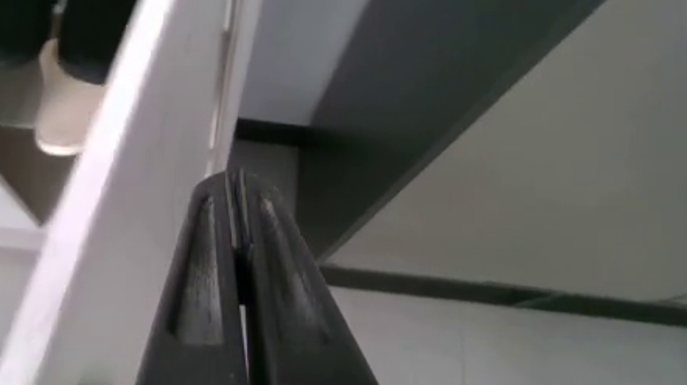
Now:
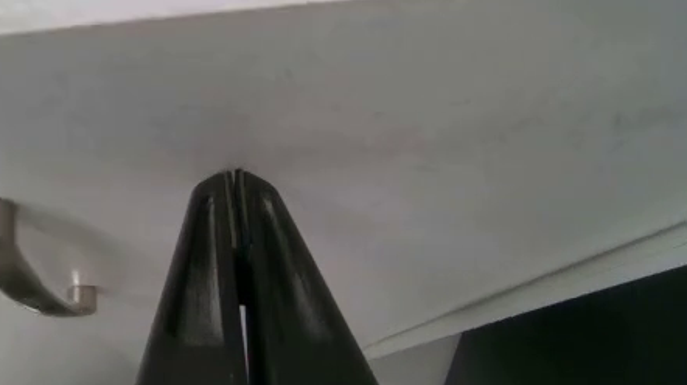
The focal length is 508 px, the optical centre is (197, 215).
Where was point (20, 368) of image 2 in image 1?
out of view
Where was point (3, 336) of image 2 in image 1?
out of view
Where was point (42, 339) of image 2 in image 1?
out of view
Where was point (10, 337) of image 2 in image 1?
out of view
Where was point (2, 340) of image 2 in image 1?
out of view
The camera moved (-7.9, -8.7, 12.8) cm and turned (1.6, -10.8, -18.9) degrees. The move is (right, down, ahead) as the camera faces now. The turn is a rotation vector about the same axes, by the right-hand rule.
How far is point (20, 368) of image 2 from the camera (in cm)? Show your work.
Same point in image 1: out of view, so can't triangulate
Depth by eye ≈ 89.0 cm
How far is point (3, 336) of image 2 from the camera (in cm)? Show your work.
Same point in image 1: out of view, so can't triangulate
Depth by eye ≈ 91.0 cm
